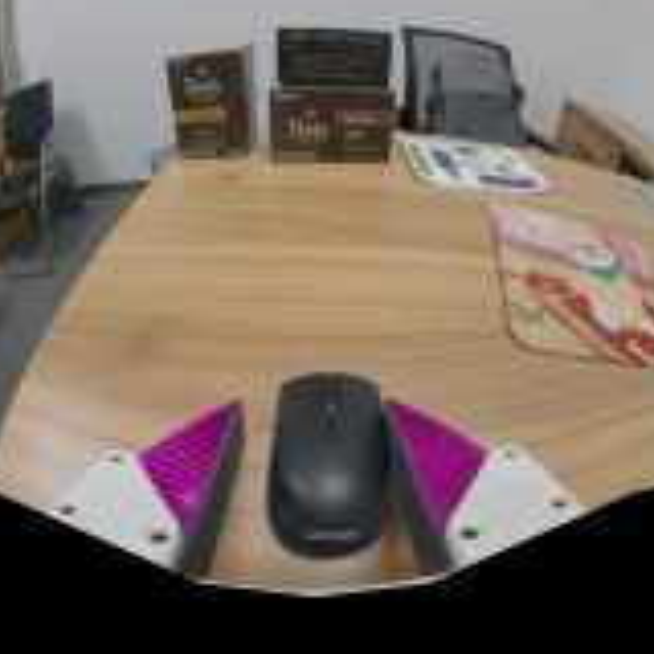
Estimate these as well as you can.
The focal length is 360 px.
Does this frame include the colourful patterned mouse mat? True or false?
=> true
Find the leaflet. Give the pixel, then the depth in m.
=> <468, 165>, 0.422 meters
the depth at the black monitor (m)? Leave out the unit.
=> black monitor not visible
What's the camera's distance to the wooden table at <267, 288> (m)? Leave out the unit.
=> 0.273
Find a darker box. Give the pixel, then the depth in m.
=> <333, 96>, 0.339 meters
